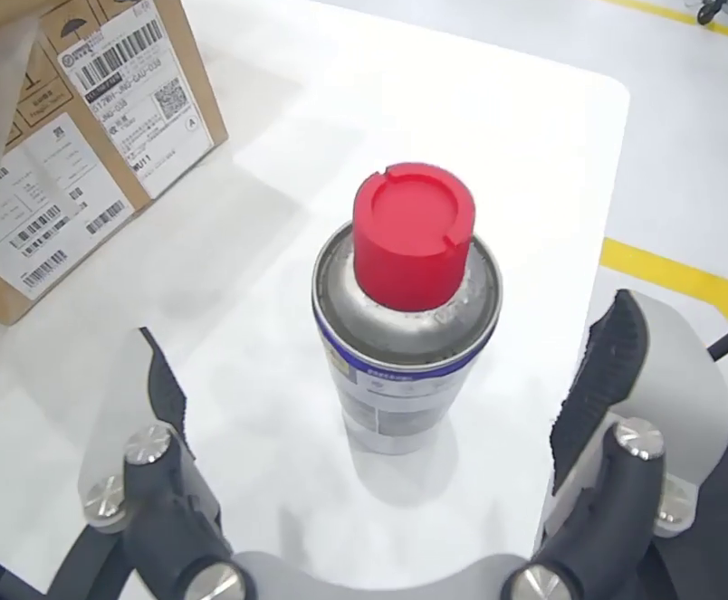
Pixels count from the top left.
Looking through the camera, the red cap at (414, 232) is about 4 in away.
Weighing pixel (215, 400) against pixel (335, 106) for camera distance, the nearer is pixel (215, 400).
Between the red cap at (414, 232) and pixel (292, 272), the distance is 9 in.
